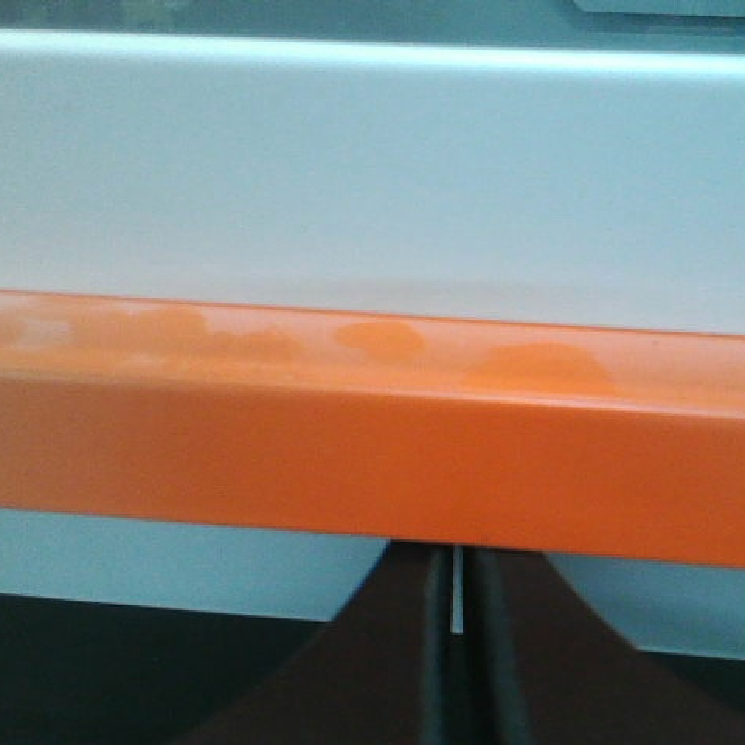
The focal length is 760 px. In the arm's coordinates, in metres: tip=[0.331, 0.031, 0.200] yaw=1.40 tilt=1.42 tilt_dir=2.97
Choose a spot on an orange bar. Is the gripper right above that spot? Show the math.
Orange bar: pixel (727, 450)
Where the gripper would land: (453, 540)
Error right in the picture ≈ 0.031 m
Error up in the picture ≈ -0.018 m, ignoring height (the point only appears above the landing spot because of the viewpoint)
Picture right, in the arm's axes = (cos(yaw), sin(yaw)) = (cos(1.40), sin(1.40)) = (0.170, 0.985)
Picture up, in the arm's axes = (-sin(yaw), cos(yaw)) = (-0.985, 0.170)
Move = error right · picture right + error up · picture up = 0.031 · (0.170, 0.985) + (-0.018) · (-0.985, 0.170) = (0.023, 0.027) m
Target = tip + move = (0.331, 0.031) + (0.023, 0.027) = (0.354, 0.058) m
Length of the move = √(0.023² + 0.027²) = 0.035 m
Lined up (within 0.02 m)? 0.035 ≥ 0.02, so no
